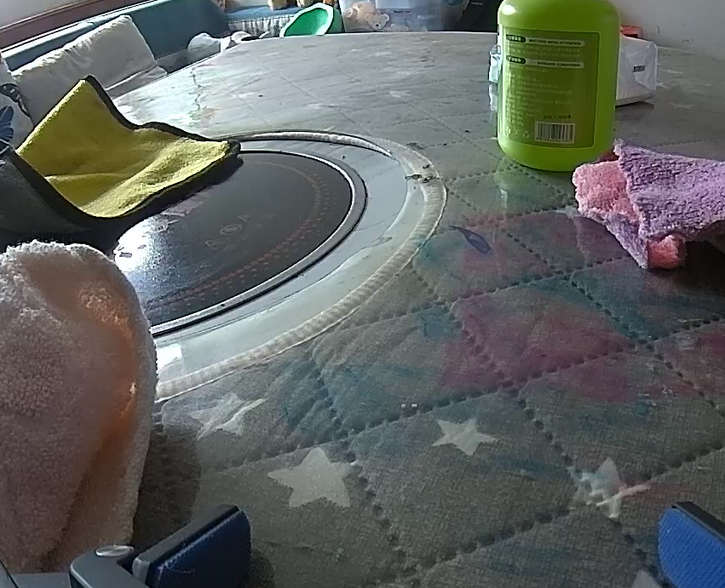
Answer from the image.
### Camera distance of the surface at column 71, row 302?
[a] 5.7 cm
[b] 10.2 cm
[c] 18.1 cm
c

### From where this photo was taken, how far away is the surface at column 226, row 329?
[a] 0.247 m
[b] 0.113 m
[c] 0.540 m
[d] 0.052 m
a

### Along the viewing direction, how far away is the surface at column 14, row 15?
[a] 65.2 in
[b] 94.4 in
b

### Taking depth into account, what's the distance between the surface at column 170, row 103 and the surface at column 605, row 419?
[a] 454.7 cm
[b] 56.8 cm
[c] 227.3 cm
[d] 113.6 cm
b

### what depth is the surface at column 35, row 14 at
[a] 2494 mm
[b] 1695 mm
a

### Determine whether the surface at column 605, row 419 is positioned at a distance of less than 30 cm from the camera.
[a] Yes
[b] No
a

